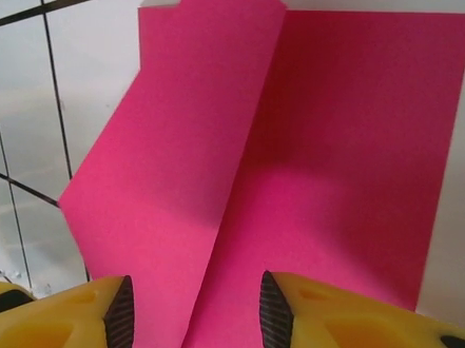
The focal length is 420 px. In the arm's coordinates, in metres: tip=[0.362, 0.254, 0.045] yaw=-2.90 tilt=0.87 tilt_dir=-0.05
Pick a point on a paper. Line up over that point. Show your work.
Paper: pixel (315, 158)
Spot straight below the gripper: (282, 248)
Offset right in the picture ≈ 0.009 m
Offset up in the picture ≈ 0.027 m
Picture right, in the arm's axes = (cos(yaw), sin(yaw)) = (cos(-2.90), sin(-2.90)) = (-0.971, -0.239)
Picture up, in the arm's axes = (-sin(yaw), cos(yaw)) = (0.239, -0.971)
Move = offset right × picture right + offset up × picture up = 0.009 × (-0.971, -0.239) + 0.027 × (0.239, -0.971) = (-0.002, -0.028) m
Target = tip + move = (0.362, 0.254) + (-0.002, -0.028) = (0.360, 0.226) m
Distance to move = √((-0.002)² + (-0.028)²) = 0.028 m
Lined up before the move (within 0.02 m)? 0.028 ≥ 0.02, so no
